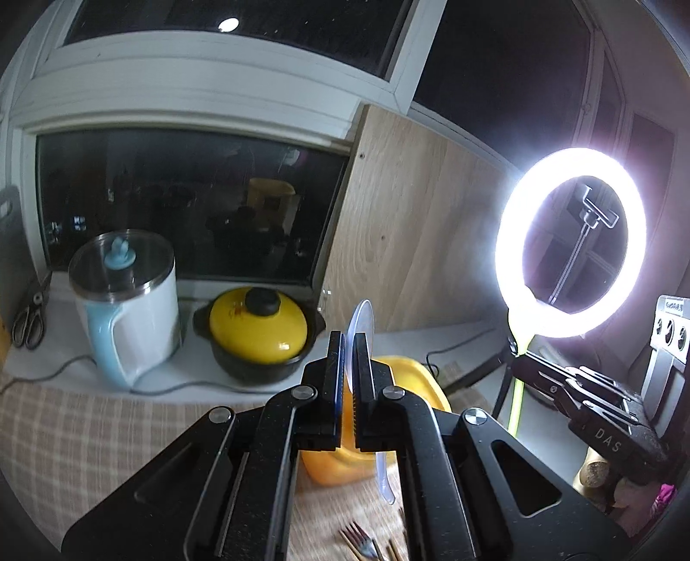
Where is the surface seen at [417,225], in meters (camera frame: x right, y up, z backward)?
(0.132, 0.087, -0.475)

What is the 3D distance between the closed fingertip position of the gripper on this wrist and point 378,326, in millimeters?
437

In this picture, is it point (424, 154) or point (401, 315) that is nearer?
point (424, 154)

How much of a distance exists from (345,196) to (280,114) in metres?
0.16

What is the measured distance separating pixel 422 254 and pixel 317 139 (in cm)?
29.3

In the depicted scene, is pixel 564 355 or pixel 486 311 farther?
pixel 486 311

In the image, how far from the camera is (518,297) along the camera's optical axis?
0.29 m

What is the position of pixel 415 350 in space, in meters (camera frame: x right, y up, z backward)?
(0.149, -0.168, -0.545)

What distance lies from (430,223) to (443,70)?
0.33 metres

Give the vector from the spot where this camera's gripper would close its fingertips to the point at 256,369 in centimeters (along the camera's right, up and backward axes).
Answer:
(-11.5, -9.0, -18.4)

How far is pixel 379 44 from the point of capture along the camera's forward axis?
31.9 cm

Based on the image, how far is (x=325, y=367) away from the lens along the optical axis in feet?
0.30

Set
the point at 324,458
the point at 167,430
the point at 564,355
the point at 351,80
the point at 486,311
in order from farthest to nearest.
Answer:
the point at 486,311 > the point at 564,355 > the point at 351,80 > the point at 167,430 > the point at 324,458

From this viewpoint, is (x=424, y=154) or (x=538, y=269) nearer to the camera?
(x=538, y=269)

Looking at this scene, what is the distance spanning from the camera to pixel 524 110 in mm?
521

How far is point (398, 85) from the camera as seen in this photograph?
1.171 ft

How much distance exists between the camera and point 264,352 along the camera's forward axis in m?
0.32

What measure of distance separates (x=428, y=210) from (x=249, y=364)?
39.5 cm

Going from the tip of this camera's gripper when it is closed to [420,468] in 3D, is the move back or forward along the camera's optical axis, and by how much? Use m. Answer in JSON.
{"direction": "back", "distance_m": 0.083}

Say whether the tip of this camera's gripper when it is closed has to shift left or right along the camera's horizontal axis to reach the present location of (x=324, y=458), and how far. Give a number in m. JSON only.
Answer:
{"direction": "left", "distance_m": 0.020}

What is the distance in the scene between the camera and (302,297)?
1.831ft

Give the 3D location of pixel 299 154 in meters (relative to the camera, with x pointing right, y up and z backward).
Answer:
(-0.079, 0.204, -0.423)

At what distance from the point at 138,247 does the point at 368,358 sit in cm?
36.5

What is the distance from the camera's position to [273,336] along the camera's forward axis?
1.094 feet

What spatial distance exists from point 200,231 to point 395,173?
0.36 metres

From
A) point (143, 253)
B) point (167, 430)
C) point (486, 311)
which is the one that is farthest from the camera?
point (486, 311)

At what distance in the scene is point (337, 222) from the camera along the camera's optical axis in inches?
16.13
